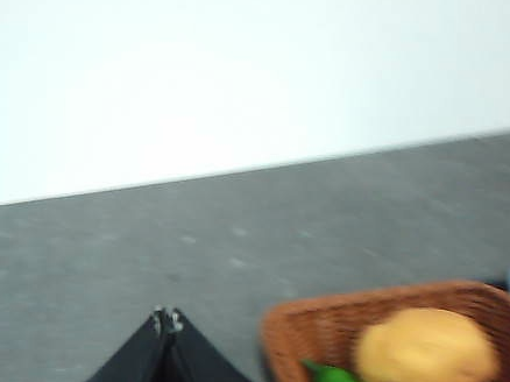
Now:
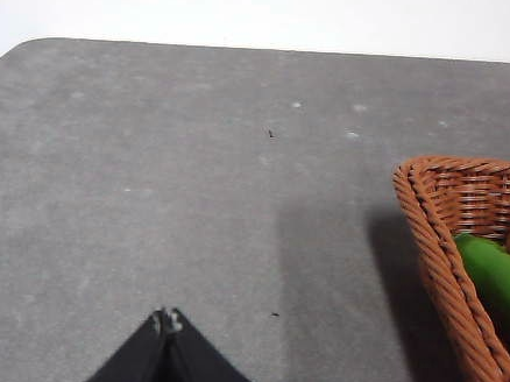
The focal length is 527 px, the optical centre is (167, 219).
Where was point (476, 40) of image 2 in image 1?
[323, 144]
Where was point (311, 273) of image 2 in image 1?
out of view
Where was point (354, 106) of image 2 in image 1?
[237, 231]
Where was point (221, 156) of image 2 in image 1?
[134, 312]
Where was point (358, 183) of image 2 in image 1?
[247, 314]
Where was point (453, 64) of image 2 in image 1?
[310, 168]
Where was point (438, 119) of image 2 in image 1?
[303, 231]
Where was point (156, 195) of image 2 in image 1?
[85, 369]
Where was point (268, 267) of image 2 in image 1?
out of view
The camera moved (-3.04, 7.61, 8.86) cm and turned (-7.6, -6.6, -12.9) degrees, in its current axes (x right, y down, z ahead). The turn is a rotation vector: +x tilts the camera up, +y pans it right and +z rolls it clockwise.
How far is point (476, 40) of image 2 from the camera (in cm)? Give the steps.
Match in image 1: (323, 144)
Lens distortion: small
Corrected for the turn = (323, 144) rotated by (7.6, 6.6, 12.9) degrees = (418, 113)
Shift in y = 113 − 40 = 73 px
Pixels from centre = 113 − 219 = -106 px
Depth = (focal length × move down − pixels from centre × move ahead) / shift = (527 × 7.61 − (-106) × 8.86) / 73 = (4010.47 − (-939.16)) / 73 = 4949.63 / 73 = 67.8 cm
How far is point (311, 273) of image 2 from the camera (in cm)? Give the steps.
Match in image 1: out of view, so can't triangulate
Estimated depth ≈ 33.2 cm
